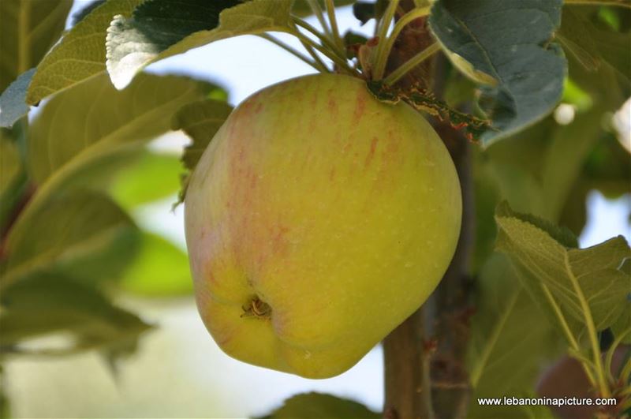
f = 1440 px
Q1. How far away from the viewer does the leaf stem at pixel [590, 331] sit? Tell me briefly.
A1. From the lens, the leaf stem at pixel [590, 331] is about 41.7 centimetres away.

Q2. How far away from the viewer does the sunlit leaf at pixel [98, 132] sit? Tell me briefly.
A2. From the lens, the sunlit leaf at pixel [98, 132] is about 49.6 centimetres away.

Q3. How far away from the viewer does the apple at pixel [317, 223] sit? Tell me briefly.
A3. From the lens, the apple at pixel [317, 223] is about 34.1 centimetres away.

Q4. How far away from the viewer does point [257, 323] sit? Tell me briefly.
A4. From the lens, point [257, 323] is about 36.7 centimetres away.

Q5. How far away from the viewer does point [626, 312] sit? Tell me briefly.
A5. From the lens, point [626, 312] is about 42.1 centimetres away.

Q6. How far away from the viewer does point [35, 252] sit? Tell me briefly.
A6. From the lens, point [35, 252] is about 54.8 centimetres away.

